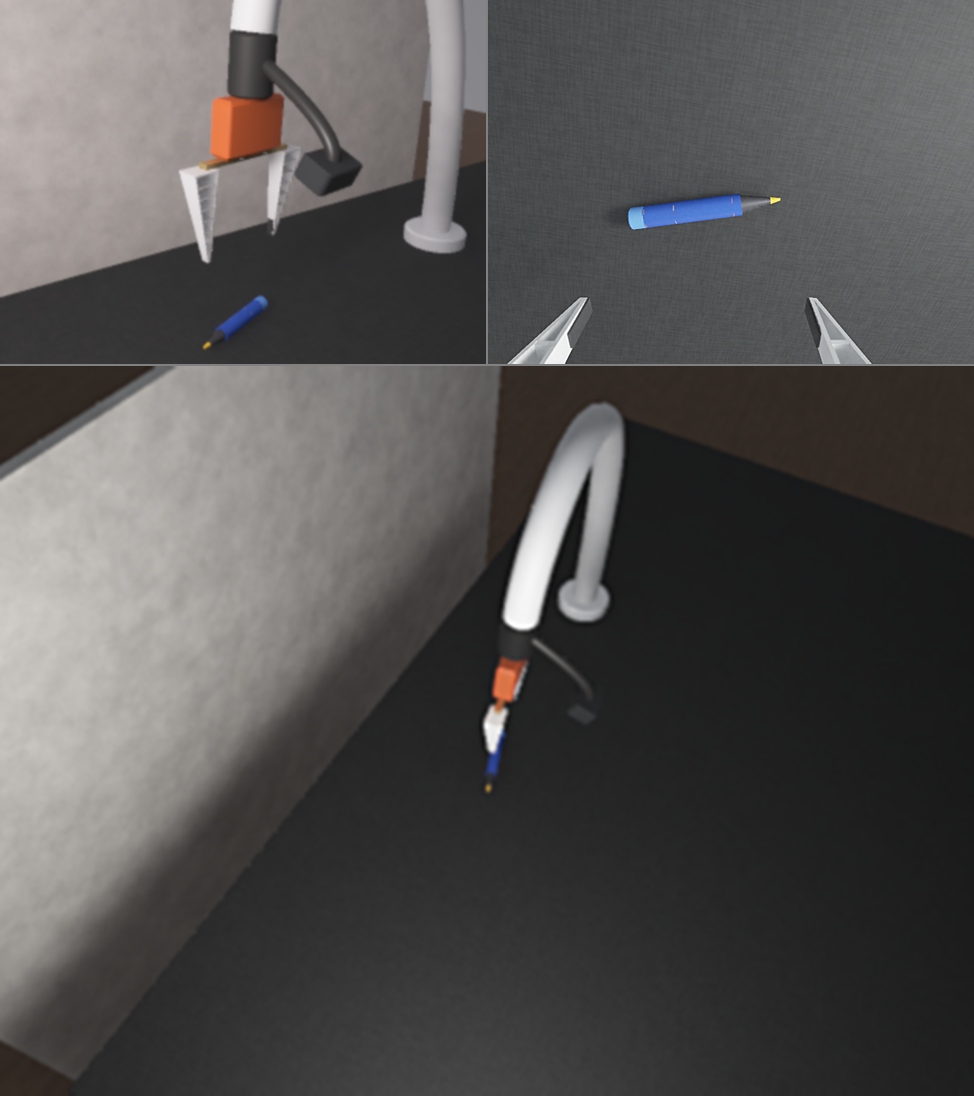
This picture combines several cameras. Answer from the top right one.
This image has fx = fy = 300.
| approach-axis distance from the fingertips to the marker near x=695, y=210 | 9.0 cm. |
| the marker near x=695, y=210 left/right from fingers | 1.0 cm left. |
